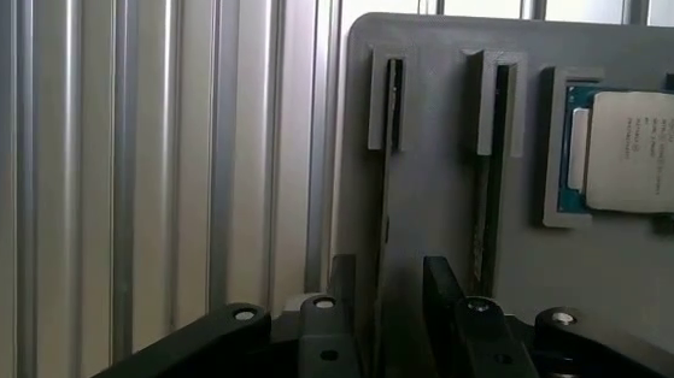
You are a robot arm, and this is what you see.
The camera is 7 inches above the table.
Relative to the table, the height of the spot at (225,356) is 4 inches.
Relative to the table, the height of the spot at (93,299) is 0 inches.
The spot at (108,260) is 0 inches above the table.
